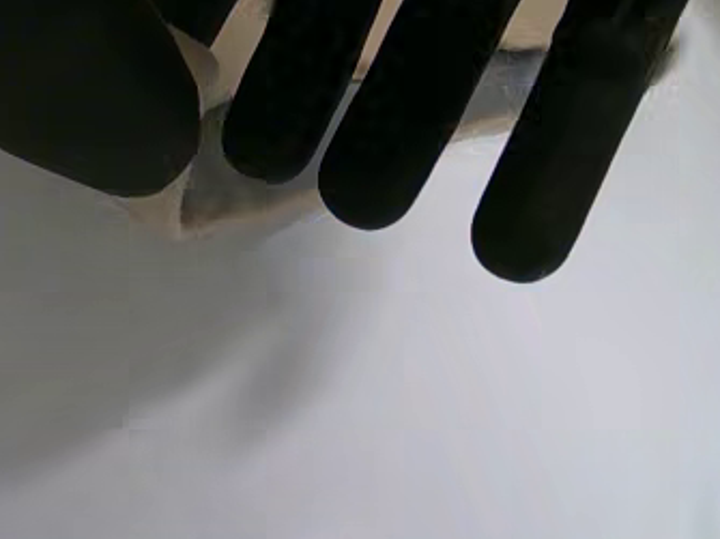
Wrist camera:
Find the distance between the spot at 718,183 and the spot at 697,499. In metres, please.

It's about 0.228 metres.

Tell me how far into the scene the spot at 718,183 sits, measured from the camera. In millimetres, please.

476 millimetres.

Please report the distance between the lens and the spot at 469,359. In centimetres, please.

I'd estimate 23.4 centimetres.

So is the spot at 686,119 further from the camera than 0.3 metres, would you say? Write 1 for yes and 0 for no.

1

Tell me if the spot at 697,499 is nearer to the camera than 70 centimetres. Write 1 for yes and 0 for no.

1

